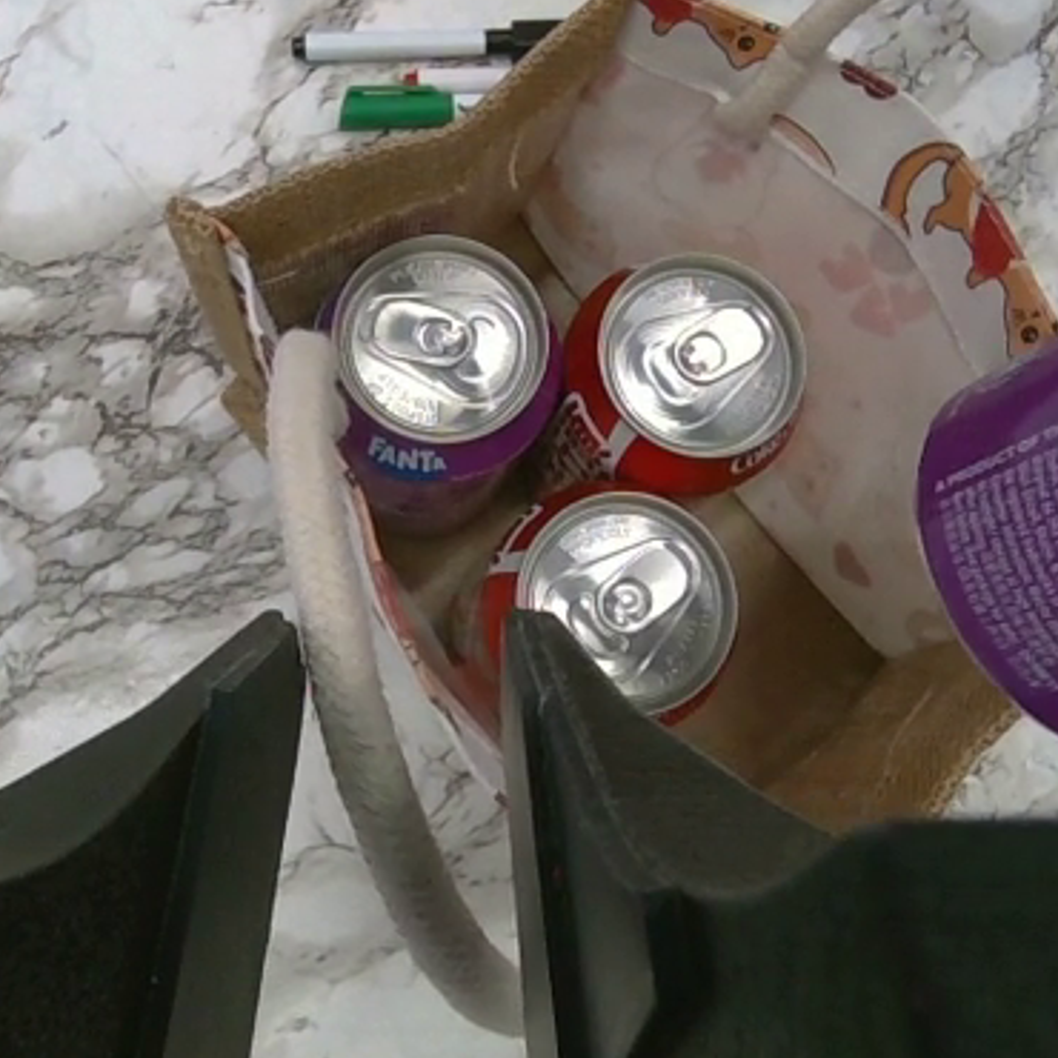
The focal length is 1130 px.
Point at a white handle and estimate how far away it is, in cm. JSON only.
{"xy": [770, 87], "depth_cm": 27.4}
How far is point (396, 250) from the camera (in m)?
0.28
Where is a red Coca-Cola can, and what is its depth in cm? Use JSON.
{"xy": [681, 350], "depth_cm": 28.1}
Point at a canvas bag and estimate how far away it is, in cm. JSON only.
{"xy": [667, 124], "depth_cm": 30.3}
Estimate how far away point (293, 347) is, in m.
0.17
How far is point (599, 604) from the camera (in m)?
0.27
